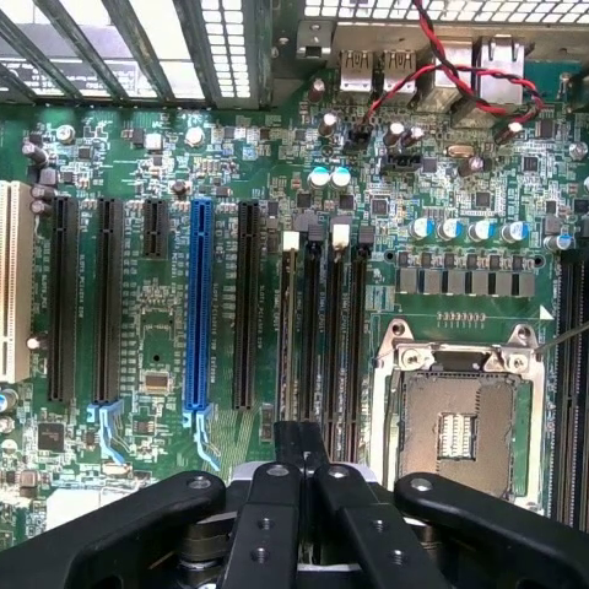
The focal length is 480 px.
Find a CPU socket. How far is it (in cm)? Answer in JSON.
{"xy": [455, 425], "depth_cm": 21.5}
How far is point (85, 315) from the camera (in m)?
0.217
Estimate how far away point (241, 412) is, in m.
0.217
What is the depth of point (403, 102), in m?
0.211
